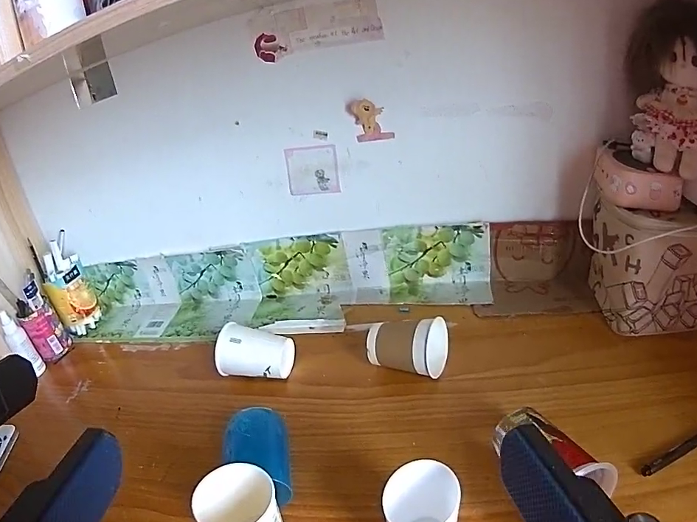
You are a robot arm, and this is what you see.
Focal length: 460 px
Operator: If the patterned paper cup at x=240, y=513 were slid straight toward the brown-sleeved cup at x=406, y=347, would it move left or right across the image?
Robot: right
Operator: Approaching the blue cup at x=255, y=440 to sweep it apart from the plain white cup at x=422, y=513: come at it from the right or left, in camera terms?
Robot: right
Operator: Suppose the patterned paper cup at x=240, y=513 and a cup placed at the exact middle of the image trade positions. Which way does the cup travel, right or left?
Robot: left
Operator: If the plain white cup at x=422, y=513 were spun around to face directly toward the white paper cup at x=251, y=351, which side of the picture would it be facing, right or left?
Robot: left
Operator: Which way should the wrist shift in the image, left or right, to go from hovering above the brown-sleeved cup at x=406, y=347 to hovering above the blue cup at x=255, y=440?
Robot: left
